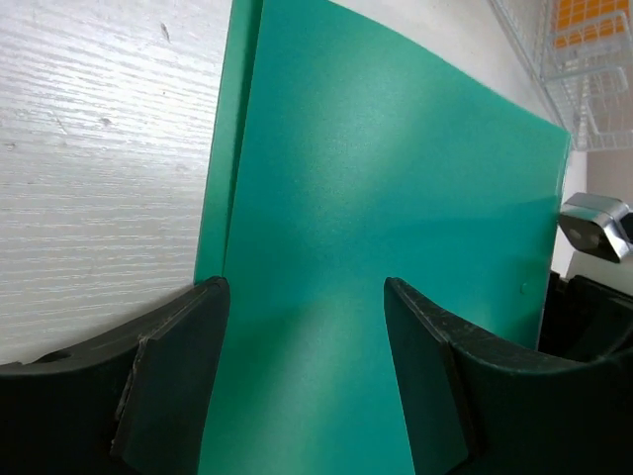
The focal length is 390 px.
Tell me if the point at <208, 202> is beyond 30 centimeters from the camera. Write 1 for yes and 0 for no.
0
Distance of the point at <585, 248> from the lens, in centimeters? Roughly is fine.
Approximately 28 centimeters.
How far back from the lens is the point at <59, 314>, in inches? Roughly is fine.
Around 5 inches.
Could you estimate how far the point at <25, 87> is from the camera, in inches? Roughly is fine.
Its depth is about 4 inches.
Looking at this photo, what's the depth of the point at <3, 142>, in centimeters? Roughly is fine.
Around 10 centimeters.
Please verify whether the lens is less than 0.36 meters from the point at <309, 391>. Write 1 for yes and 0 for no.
1
